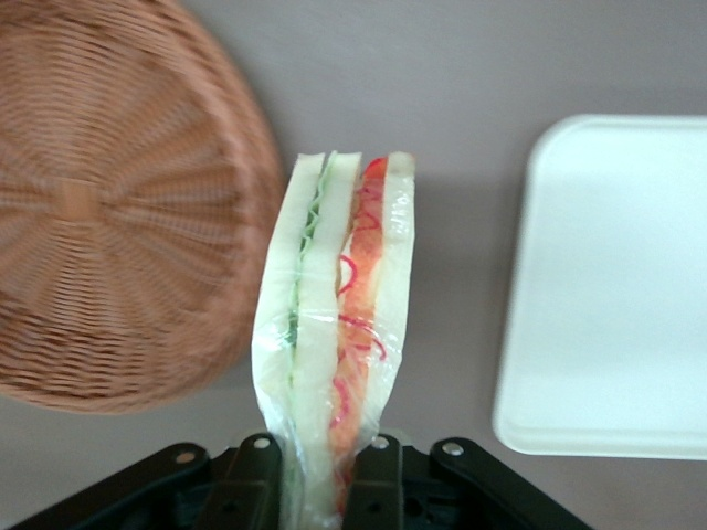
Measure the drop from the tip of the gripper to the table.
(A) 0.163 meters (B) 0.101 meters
(A) 0.163 meters
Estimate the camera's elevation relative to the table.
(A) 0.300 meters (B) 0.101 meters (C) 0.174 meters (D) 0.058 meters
(A) 0.300 meters
